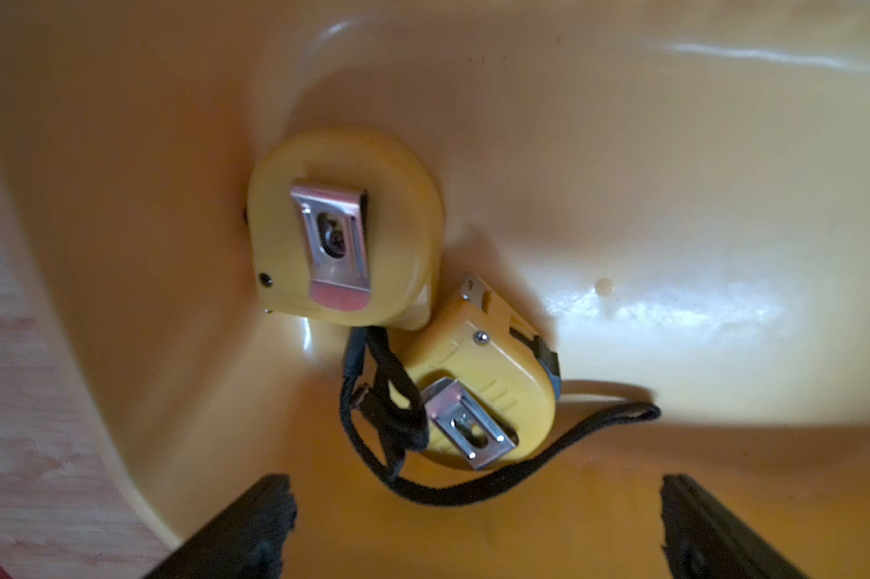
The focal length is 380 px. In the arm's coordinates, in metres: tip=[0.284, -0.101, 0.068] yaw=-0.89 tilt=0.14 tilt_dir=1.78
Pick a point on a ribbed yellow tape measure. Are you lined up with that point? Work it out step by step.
Ribbed yellow tape measure: pixel (479, 384)
Going straight down, the gripper lands at: (477, 415)
Offset right in the picture ≈ 0.000 m
Offset up in the picture ≈ 0.010 m
Picture right, in the arm's axes = (cos(yaw), sin(yaw)) = (cos(-0.89), sin(-0.89)) = (0.629, -0.777)
Picture up, in the arm's axes = (-sin(yaw), cos(yaw)) = (0.777, 0.629)
Move = offset right × picture right + offset up × picture up = 0.000 × (0.629, -0.777) + 0.010 × (0.777, 0.629) = (0.008, 0.006) m
New position = tip + move = (0.284, -0.101) + (0.008, 0.006) = (0.292, -0.095) m
Length of the move = √(0.008² + 0.006²) = 0.010 m
Lined up (within 0.02 m)? 0.010 < 0.02, so yes
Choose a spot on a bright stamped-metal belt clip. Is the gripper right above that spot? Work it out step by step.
Bright stamped-metal belt clip: pixel (333, 237)
Going straight down, the gripper lands at: (477, 415)
Offset right in the picture ≈ -0.040 m
Offset up in the picture ≈ 0.053 m
Picture right, in the arm's axes = (cos(yaw), sin(yaw)) = (cos(-0.89), sin(-0.89)) = (0.629, -0.777)
Picture up, in the arm's axes = (-sin(yaw), cos(yaw)) = (0.777, 0.629)
Move = offset right × picture right + offset up × picture up = -0.040 × (0.629, -0.777) + 0.053 × (0.777, 0.629) = (0.016, 0.064) m
New position = tip + move = (0.284, -0.101) + (0.016, 0.064) = (0.300, -0.037) m
Length of the move = √(0.016² + 0.064²) = 0.066 m
Lined up (within 0.02 m)? 0.066 ≥ 0.02, so no
